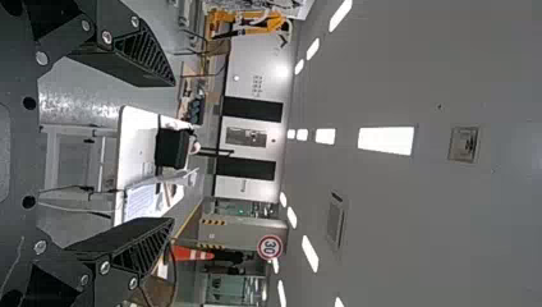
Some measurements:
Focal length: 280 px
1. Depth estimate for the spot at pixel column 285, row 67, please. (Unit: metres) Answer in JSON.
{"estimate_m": 8.29}
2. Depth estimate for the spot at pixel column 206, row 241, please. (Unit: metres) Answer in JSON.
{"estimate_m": 7.60}
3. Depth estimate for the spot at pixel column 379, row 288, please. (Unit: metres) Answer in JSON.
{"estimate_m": 2.90}
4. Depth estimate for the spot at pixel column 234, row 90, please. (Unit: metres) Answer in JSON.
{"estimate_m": 8.13}
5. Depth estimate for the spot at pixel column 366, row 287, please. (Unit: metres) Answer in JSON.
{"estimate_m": 3.16}
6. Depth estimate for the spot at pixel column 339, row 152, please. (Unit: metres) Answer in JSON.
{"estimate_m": 4.45}
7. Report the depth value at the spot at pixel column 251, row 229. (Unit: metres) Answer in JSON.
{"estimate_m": 7.75}
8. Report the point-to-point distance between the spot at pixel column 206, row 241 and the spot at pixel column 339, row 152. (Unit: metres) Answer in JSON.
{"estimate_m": 4.92}
